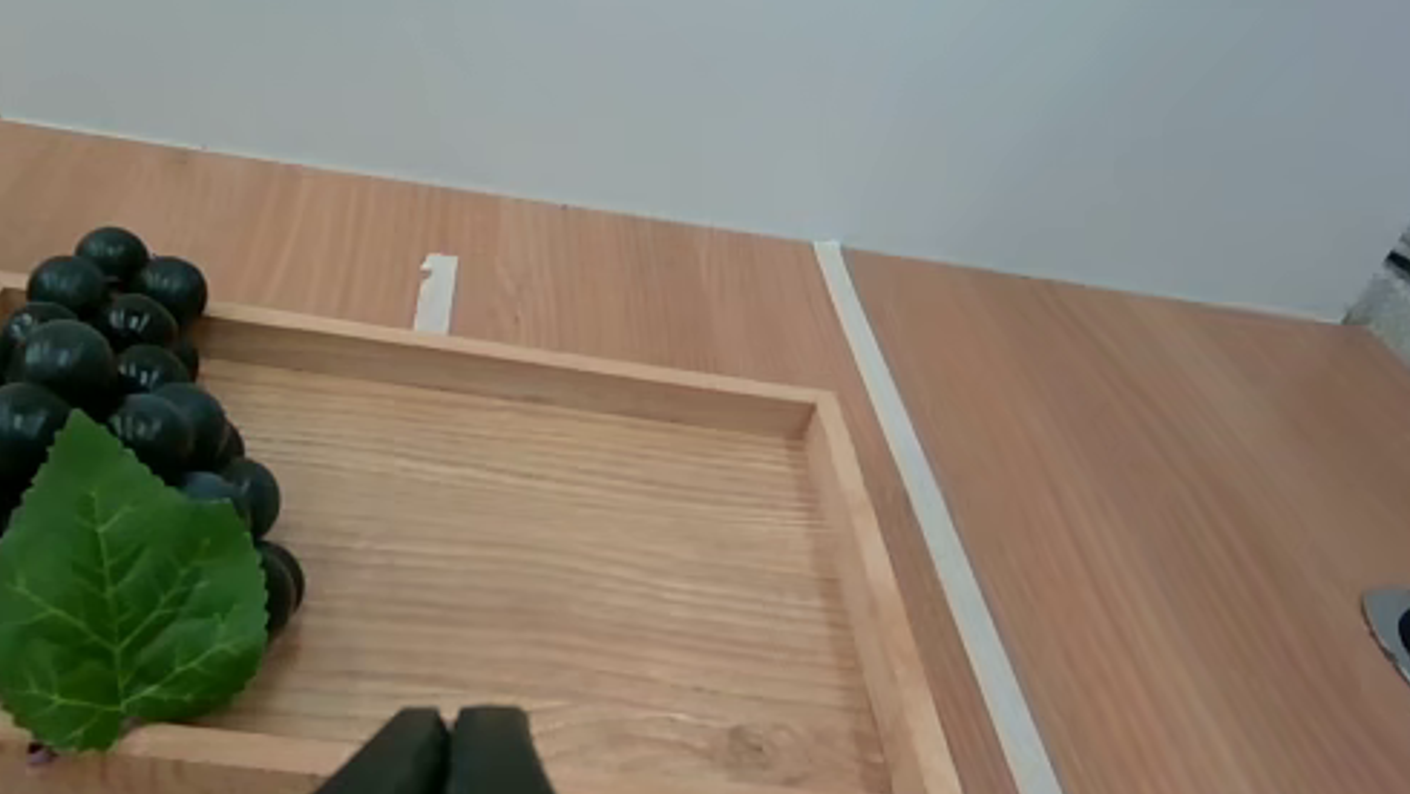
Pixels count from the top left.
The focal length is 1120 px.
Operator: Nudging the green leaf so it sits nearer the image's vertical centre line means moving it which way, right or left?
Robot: right
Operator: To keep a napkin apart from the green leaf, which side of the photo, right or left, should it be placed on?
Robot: right
